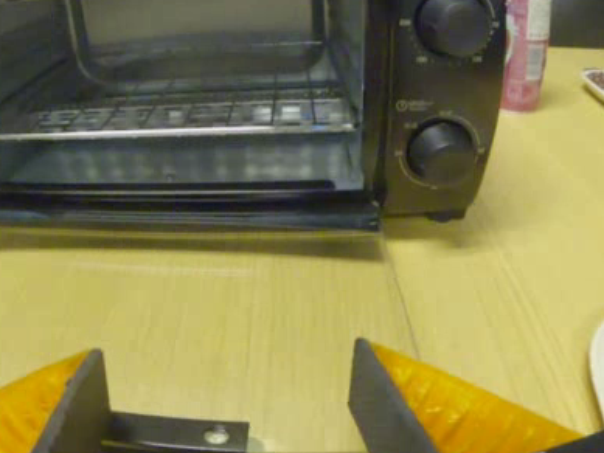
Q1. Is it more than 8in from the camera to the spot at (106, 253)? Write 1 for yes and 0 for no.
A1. 1

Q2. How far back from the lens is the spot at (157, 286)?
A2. ~0.272m.

